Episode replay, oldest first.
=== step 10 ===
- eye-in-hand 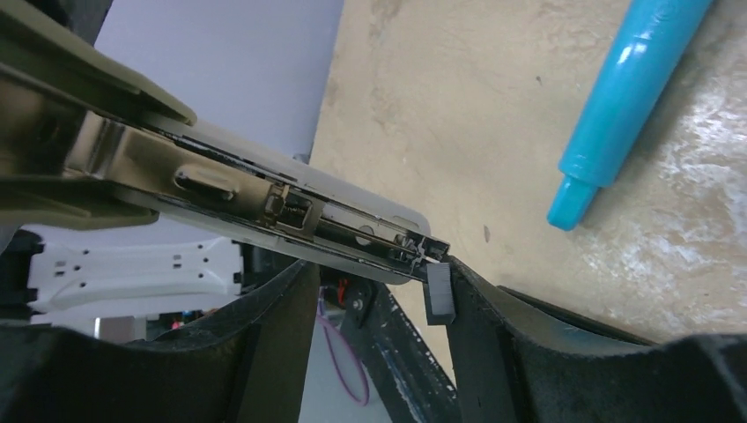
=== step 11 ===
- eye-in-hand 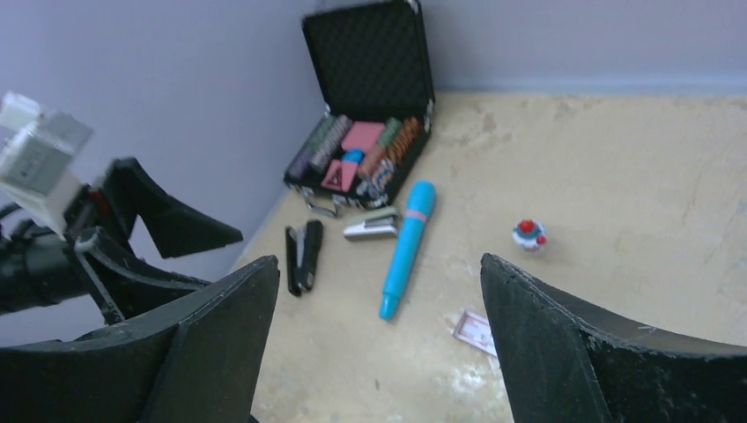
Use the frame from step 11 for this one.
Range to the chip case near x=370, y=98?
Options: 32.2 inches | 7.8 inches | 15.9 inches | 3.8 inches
32.2 inches
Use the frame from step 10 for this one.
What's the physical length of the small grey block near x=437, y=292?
0.8 inches.
